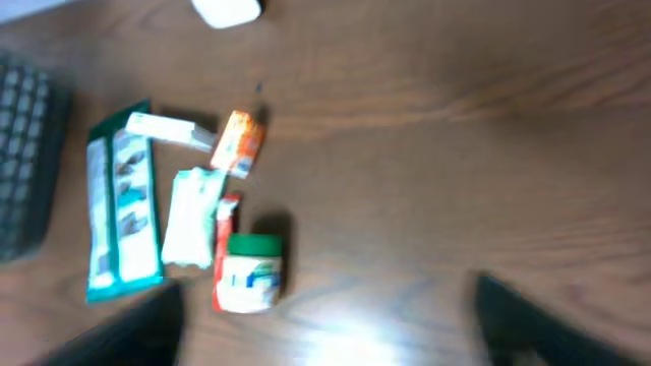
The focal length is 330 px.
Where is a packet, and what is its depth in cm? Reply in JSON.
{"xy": [125, 272], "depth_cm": 47.9}
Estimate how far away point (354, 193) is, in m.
0.406
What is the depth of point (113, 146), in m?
0.530
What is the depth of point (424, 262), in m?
0.366
